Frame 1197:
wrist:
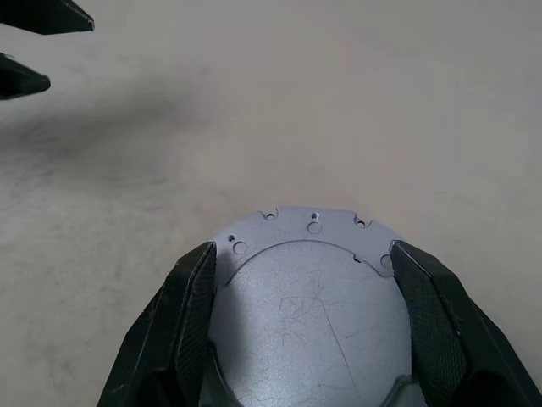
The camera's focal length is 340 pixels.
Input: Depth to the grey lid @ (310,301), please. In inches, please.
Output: 3.6
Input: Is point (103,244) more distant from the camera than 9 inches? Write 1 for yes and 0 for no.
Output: 0
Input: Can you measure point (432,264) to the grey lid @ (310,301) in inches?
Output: 1.3
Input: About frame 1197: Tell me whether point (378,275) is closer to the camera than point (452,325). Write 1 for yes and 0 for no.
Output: 0
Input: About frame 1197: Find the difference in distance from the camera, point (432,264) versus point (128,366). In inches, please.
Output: 0.9
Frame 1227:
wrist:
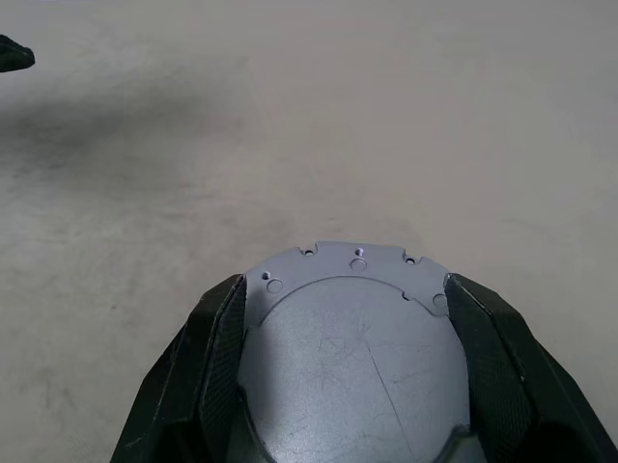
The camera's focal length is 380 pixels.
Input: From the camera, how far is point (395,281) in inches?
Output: 4.1
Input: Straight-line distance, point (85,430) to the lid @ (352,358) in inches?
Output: 3.5
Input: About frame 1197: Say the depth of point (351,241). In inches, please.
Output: 4.1
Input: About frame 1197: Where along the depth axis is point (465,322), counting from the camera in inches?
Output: 2.7
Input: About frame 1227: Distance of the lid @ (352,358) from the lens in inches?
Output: 3.5
